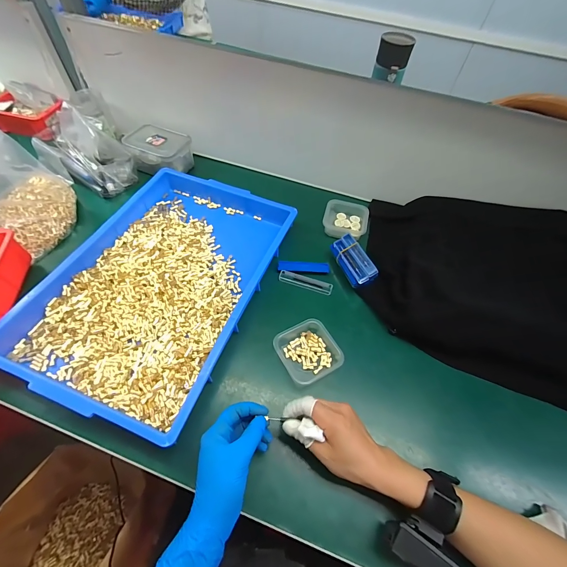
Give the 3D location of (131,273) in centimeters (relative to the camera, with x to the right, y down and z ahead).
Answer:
(-24.8, -1.7, 49.0)

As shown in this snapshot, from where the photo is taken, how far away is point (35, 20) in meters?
0.585

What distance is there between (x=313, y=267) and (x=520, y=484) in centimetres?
50.4

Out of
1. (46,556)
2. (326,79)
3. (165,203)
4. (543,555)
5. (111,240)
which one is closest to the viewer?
(543,555)

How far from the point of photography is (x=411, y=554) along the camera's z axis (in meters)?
0.298

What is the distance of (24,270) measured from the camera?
47.7 cm

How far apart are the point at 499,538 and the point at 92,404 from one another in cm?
45.6

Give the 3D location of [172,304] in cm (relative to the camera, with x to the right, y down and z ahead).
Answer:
(-17.2, 3.3, 46.3)

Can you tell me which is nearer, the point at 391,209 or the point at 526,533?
the point at 526,533

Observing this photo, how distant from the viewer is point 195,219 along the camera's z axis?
22.71 inches

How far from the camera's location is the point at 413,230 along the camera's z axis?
55.1 cm

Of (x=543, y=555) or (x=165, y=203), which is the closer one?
(x=543, y=555)

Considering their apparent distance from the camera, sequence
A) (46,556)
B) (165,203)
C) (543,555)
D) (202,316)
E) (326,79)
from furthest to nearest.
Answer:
(46,556)
(326,79)
(165,203)
(202,316)
(543,555)

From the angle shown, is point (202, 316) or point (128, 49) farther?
point (128, 49)

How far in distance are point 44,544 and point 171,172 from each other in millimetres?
1086

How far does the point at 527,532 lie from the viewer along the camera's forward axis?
0.981 ft

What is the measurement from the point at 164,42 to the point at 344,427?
33.22 inches

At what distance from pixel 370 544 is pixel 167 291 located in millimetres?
419

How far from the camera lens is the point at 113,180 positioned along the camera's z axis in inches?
23.98

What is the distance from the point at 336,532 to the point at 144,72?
0.922 m

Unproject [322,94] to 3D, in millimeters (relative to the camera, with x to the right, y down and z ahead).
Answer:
(96, -467, 740)

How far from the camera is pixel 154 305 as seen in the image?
18.24 inches

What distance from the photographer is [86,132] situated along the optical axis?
1.889 ft
